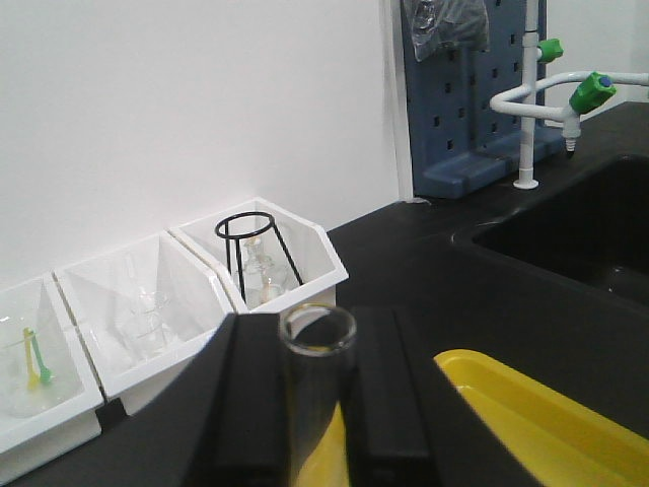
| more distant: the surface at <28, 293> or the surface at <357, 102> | The surface at <357, 102> |
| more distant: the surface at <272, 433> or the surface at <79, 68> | The surface at <79, 68> |
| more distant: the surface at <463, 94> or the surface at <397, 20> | The surface at <463, 94> |
